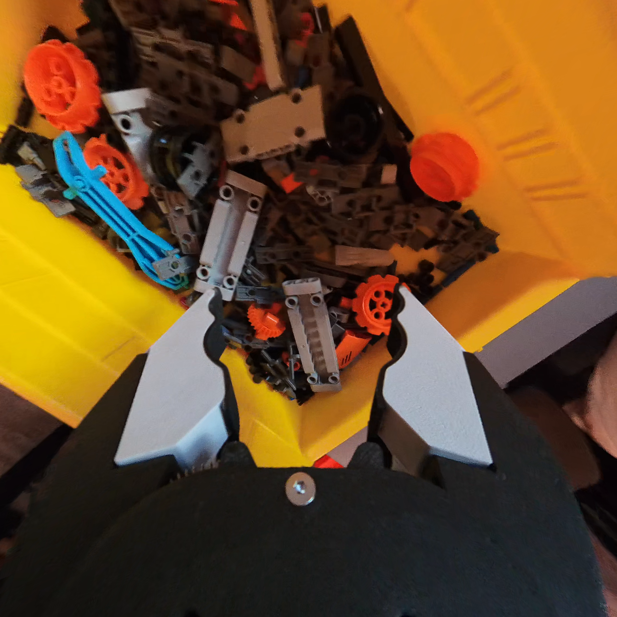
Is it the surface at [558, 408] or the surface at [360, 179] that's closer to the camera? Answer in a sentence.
Between the surface at [558, 408] and the surface at [360, 179], the one more in the foreground is the surface at [360, 179].
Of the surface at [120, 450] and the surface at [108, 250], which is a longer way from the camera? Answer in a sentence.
Of the surface at [120, 450] and the surface at [108, 250], the camera is farther from the surface at [108, 250].
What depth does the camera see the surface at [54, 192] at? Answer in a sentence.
The distance between the lens and the surface at [54, 192] is 15.8 cm.
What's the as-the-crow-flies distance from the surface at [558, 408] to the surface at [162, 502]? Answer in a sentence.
The real-world distance between the surface at [558, 408] and the surface at [162, 502] is approximately 44.1 cm.
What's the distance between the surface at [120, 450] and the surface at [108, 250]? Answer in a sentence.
The vector from the surface at [120, 450] to the surface at [108, 250] has a length of 16.1 cm.
